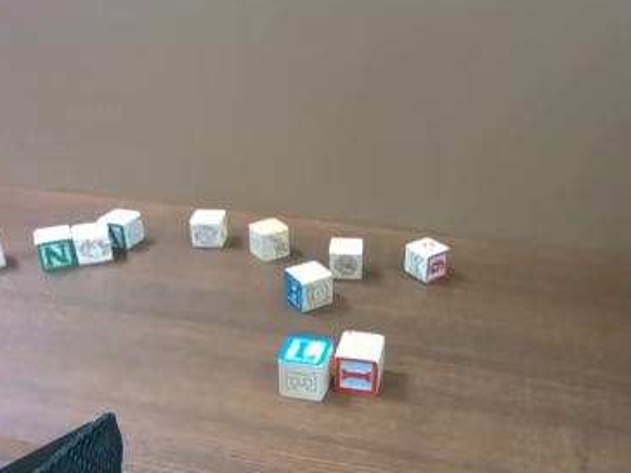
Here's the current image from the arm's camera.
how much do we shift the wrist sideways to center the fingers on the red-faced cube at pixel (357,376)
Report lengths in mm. left by 25 millimetres
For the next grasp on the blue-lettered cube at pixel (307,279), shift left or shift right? left
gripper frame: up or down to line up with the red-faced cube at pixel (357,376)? down
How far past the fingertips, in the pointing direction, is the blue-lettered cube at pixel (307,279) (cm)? 34.1 centimetres
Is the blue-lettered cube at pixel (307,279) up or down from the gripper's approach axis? down
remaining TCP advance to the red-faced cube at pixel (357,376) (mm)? 238 millimetres
